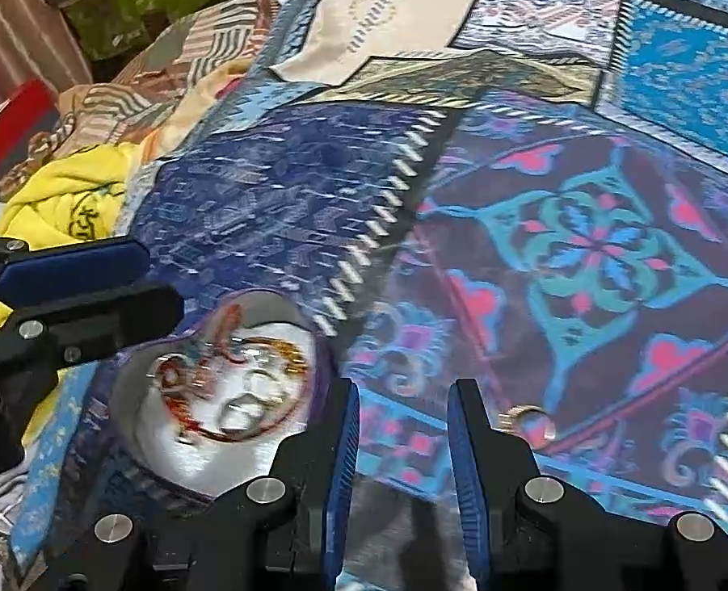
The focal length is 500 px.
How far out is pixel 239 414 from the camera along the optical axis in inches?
7.72

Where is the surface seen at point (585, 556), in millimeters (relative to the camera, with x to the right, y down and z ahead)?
(32, 39, 61)

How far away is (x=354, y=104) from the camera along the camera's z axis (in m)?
0.311

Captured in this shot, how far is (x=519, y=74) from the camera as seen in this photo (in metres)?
0.351

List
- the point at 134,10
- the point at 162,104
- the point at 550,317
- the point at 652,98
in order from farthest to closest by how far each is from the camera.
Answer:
the point at 134,10 > the point at 162,104 > the point at 652,98 > the point at 550,317

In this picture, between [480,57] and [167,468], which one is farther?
[480,57]

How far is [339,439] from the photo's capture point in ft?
0.326

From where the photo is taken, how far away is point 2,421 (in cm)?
8.8

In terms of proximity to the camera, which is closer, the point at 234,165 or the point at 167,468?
the point at 167,468

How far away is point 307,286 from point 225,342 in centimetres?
5.4

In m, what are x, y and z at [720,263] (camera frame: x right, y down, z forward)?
(0.169, -0.013, 0.193)

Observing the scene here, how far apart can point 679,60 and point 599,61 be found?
0.307 feet

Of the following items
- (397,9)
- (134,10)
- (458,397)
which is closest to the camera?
(458,397)

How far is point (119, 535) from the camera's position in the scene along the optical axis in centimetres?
6.8

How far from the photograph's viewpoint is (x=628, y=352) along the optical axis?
0.192 metres

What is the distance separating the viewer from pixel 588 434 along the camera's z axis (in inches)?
7.45

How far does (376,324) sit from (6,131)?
117.2 cm

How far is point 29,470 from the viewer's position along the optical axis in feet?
0.871

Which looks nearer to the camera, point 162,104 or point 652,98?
point 652,98

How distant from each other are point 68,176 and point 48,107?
0.770 metres

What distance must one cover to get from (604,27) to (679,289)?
1.270 feet

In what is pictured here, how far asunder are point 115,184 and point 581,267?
46.9 centimetres

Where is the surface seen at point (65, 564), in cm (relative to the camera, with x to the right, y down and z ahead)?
(-4.7, 4.2, 5.9)
